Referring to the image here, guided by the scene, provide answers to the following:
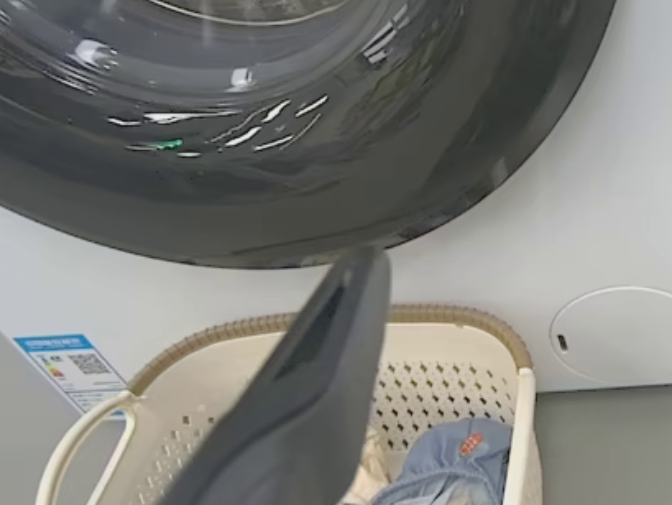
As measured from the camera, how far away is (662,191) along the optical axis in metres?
0.43

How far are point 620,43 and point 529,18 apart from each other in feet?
0.22

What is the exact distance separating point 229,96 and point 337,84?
0.07 m

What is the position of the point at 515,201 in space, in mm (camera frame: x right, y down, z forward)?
(103, -28, 465)

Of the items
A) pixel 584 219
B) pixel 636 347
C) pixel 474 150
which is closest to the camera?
pixel 474 150

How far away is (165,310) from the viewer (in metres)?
0.61

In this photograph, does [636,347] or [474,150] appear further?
[636,347]

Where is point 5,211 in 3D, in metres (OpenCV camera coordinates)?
(-0.206, -0.029, 0.576)

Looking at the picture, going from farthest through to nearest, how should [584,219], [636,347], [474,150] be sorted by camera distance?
[636,347] → [584,219] → [474,150]

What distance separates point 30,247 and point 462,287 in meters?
0.29

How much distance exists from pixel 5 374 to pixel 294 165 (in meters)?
0.54

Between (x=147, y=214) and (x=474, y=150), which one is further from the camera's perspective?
(x=147, y=214)

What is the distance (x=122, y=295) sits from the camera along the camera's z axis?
610 millimetres

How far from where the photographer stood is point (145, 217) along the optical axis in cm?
49.7

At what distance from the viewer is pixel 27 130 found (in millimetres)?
485

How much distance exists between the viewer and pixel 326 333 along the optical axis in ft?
0.30

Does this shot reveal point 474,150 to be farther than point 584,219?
No

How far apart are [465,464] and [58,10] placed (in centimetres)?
34.8

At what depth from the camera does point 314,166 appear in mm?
438

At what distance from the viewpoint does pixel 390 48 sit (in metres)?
0.40

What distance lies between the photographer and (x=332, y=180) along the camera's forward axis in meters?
0.44

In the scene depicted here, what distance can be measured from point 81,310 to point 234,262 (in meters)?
0.18

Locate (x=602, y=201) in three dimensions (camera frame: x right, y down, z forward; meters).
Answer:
(0.151, -0.027, 0.449)
